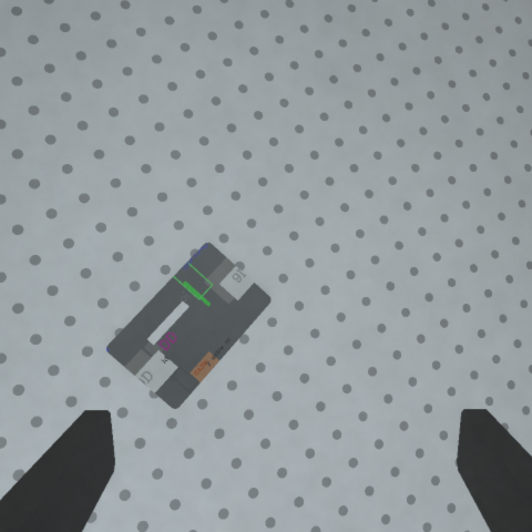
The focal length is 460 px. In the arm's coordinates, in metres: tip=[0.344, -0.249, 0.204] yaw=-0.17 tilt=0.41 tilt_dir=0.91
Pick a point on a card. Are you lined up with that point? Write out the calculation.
Card: pixel (188, 325)
Spot straight below the gripper: (232, 373)
Offset right in the image ≈ -0.026 m
Offset up in the image ≈ 0.028 m
Image right, in the arm's axes = (cos(yaw), sin(yaw)) = (cos(-0.17), sin(-0.17)) = (0.986, -0.169)
Image up, in the arm's axes = (-sin(yaw), cos(yaw)) = (0.169, 0.986)
Move = offset right · image right + offset up · image up = -0.026 · (0.986, -0.169) + 0.028 · (0.169, 0.986) = (-0.021, 0.032) m
Goal = tip + move = (0.344, -0.249) + (-0.021, 0.032) = (0.323, -0.217) m
Distance to move = √((-0.021)² + 0.032²) = 0.038 m
Lined up (within 0.02 m)? 0.038 ≥ 0.02, so no
